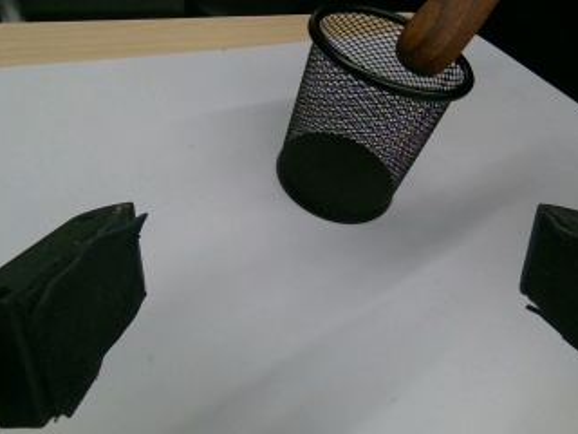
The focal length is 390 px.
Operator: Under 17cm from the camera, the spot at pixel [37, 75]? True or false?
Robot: False.
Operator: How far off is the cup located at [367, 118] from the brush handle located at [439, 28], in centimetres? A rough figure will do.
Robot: Around 5cm, point to point.
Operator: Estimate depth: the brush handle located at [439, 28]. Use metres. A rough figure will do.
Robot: Looks like 0.17m.
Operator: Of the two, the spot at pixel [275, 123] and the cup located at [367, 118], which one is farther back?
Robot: The spot at pixel [275, 123] sits farther back.
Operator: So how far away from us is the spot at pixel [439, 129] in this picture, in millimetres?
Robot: Somewhere near 350mm.
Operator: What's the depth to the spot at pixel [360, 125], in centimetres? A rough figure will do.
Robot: Estimated at 20cm.
